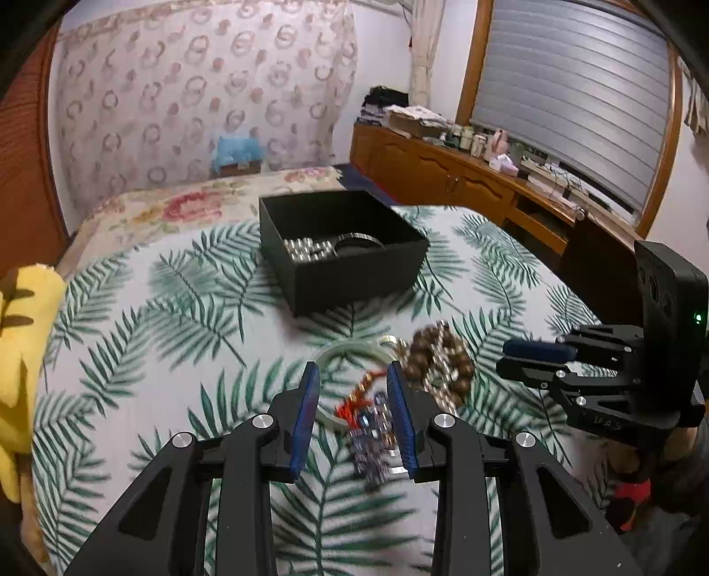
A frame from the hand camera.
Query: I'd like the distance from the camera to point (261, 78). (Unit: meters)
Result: 1.366 m
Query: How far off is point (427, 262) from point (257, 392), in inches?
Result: 9.3 in
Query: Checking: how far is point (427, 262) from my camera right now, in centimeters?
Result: 31.5 cm
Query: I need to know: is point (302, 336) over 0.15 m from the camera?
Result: yes
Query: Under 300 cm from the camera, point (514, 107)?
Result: yes
